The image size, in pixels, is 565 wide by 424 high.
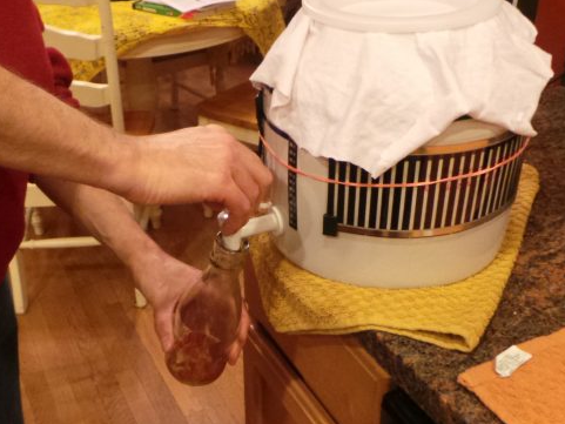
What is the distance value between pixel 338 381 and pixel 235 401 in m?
1.04

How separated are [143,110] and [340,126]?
5.88 feet

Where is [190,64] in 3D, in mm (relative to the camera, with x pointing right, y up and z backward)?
(-360, 579, -2731)

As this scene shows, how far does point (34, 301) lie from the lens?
2.05 metres

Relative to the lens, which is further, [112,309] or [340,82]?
[112,309]

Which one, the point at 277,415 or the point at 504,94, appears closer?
the point at 504,94

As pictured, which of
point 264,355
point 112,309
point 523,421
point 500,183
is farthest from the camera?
point 112,309

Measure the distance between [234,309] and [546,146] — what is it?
0.50 m

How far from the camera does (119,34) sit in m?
1.87

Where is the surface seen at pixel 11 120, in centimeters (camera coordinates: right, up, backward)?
(-18, 6, -45)

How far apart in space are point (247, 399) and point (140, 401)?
0.77 meters

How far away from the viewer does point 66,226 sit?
2387 mm

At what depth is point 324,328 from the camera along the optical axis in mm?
668

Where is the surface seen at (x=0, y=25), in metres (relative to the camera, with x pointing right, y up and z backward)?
(-0.26, 0.17, -0.62)

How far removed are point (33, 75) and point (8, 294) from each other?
0.33 meters

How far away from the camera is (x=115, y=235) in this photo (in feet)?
2.68

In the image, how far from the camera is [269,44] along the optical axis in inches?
88.9

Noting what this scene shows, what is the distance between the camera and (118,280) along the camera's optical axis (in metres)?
2.16

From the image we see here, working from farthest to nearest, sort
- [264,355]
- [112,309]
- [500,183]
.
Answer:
[112,309] > [264,355] > [500,183]

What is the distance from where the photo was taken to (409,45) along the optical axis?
583 mm

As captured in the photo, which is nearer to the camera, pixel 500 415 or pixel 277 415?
pixel 500 415

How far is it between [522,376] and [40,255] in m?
1.96

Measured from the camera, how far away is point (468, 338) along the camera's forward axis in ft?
2.00
